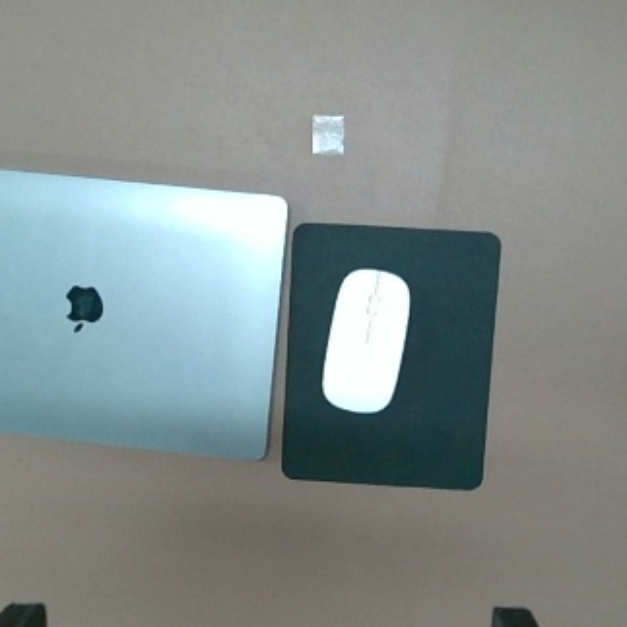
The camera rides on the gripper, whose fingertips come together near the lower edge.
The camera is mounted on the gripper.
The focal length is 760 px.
For the hand to aim right at the white mouse, up or down according to its camera?
Answer: Up
From the wrist camera, does the white mouse show up left or right of the gripper?
Answer: Right
From the fingertips, how far forward (along the gripper axis) is the white mouse?
Answer: Approx. 44.1 cm
